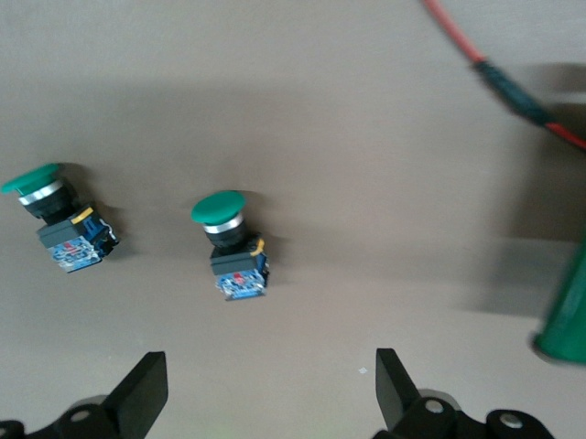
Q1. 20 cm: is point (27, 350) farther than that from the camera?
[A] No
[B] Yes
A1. [B]

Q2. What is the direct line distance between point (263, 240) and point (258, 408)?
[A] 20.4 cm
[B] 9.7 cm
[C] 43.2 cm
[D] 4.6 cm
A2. [A]

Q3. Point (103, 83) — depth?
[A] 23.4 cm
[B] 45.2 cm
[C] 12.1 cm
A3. [A]

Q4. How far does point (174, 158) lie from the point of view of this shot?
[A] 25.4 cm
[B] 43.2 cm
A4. [A]

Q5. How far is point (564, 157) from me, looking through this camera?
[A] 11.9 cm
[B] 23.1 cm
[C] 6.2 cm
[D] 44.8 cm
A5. [B]

